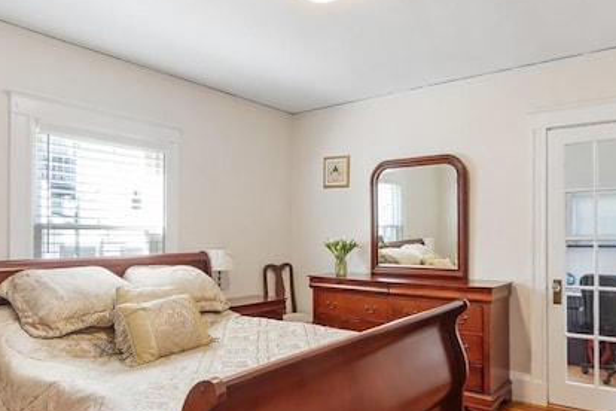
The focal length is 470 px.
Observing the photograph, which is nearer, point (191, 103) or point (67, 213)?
point (67, 213)

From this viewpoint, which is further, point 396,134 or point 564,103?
point 396,134

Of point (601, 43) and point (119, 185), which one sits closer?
point (601, 43)

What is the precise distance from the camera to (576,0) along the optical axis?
7.87 ft

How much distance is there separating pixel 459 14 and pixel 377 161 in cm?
177

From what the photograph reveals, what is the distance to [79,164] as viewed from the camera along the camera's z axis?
11.3 feet

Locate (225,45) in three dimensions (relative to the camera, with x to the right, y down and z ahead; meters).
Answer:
(-0.53, -1.07, 3.29)

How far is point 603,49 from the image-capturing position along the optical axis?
2996mm

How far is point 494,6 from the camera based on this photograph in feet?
8.30

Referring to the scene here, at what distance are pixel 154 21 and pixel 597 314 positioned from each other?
11.3 feet

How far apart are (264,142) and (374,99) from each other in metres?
1.15

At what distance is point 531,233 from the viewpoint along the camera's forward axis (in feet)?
10.8

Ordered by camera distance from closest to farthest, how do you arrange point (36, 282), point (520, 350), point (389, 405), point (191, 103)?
1. point (389, 405)
2. point (36, 282)
3. point (520, 350)
4. point (191, 103)

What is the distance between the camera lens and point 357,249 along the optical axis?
4376 mm

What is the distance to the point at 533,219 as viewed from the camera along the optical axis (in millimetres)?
3284

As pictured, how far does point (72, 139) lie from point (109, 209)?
52 cm

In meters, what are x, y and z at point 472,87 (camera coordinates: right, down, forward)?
(1.33, -0.95, 3.65)

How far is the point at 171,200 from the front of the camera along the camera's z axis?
3.90 metres

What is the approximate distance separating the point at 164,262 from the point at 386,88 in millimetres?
2290

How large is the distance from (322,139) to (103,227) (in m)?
2.13

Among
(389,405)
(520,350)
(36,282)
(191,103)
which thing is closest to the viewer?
(389,405)

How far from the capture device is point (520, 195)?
337cm

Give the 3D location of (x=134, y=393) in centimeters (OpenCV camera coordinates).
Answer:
(-65, 72, 188)
